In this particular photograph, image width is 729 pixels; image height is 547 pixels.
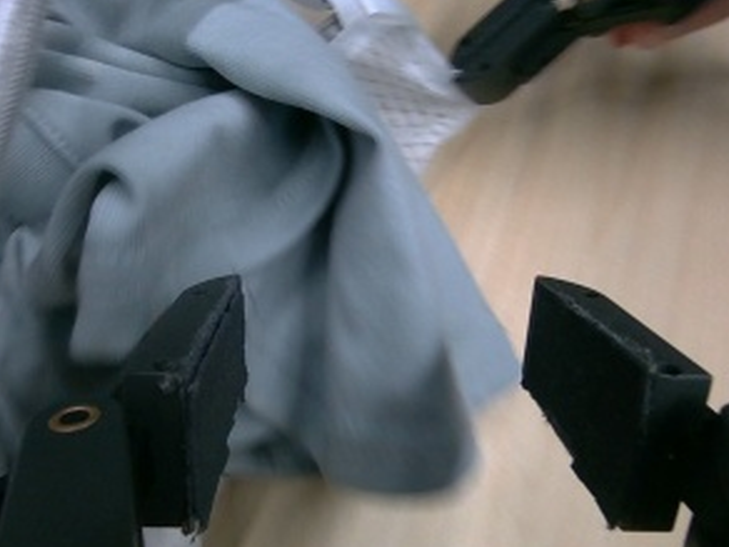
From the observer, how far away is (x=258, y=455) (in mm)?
157

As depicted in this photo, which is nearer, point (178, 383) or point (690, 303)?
point (178, 383)

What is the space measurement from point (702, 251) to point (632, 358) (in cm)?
19.1

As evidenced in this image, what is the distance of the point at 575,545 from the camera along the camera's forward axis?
6.64 inches

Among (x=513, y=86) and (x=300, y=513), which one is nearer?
(x=300, y=513)

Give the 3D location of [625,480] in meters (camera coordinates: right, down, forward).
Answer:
(0.034, 0.027, 0.072)

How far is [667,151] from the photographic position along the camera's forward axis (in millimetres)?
252

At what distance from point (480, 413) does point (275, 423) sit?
0.074m

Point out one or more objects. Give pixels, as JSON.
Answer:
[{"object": "grey garment", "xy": [288, 233]}]

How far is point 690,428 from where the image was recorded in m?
0.070

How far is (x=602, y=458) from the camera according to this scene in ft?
0.254

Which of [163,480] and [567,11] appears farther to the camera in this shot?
[567,11]

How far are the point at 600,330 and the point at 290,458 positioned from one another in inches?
4.19

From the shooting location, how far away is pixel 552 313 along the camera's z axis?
3.67 inches

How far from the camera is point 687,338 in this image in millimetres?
211

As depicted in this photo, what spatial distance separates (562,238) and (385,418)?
137 millimetres

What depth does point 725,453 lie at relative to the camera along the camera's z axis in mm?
63

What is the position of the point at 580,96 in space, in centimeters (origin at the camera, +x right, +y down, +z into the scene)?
(9.9, -8.1, 25.4)
